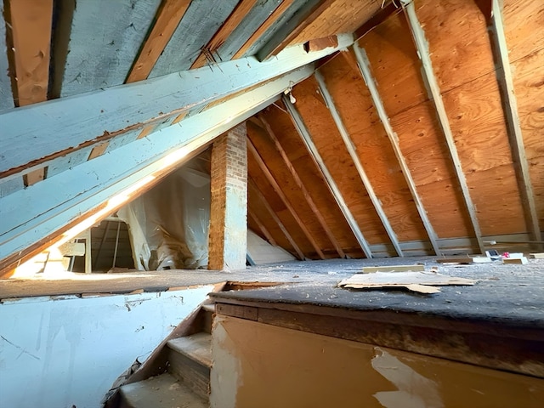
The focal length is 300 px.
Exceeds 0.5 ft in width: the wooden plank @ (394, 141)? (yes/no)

No.

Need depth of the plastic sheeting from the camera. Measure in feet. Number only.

14

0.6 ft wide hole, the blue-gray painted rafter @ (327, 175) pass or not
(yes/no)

Yes.

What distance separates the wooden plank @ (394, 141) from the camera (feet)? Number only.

10

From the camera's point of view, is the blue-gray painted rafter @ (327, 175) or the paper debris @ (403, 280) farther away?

blue-gray painted rafter

